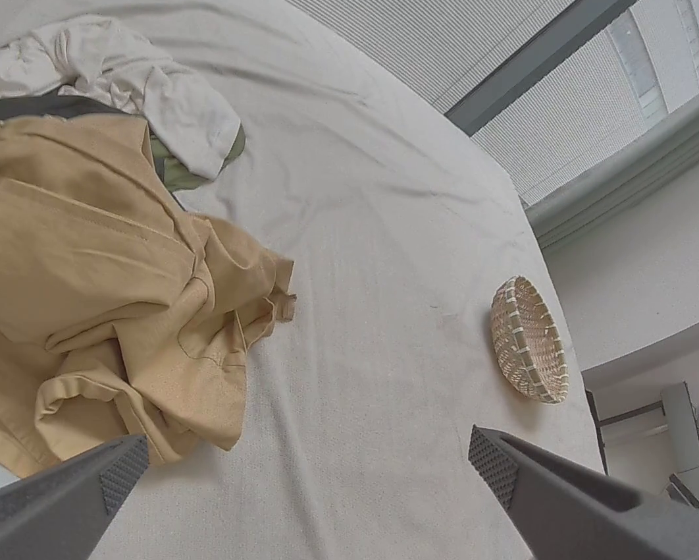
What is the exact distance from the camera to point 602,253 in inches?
69.65

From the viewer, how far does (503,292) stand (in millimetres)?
657

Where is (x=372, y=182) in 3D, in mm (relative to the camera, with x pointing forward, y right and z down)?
(628, 45, -183)

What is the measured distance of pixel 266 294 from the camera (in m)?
0.320

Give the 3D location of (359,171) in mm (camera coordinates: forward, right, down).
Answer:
(614, 20, -200)

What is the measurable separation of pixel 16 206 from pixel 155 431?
0.166 meters

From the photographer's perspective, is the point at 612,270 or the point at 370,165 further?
the point at 612,270

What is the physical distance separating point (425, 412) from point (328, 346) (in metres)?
0.182

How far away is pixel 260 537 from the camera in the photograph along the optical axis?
9.98 inches

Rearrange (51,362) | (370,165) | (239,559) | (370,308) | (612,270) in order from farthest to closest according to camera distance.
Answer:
(612,270)
(370,165)
(370,308)
(239,559)
(51,362)

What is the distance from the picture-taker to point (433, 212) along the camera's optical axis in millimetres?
749

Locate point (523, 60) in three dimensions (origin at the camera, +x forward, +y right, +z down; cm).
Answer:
(119.6, 75.0, -89.2)

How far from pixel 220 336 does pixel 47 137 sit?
214 millimetres

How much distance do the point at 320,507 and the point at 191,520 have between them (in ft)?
0.431

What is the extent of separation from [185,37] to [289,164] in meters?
0.307

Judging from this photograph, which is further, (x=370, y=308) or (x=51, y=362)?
(x=370, y=308)

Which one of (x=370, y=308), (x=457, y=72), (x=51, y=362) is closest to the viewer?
(x=51, y=362)

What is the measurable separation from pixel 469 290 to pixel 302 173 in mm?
421

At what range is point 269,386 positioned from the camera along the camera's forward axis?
12.87 inches

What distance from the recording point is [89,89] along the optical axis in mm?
269

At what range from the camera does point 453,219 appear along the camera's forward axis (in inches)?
32.11

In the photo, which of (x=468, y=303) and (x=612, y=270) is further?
(x=612, y=270)

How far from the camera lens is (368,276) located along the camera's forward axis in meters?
0.504
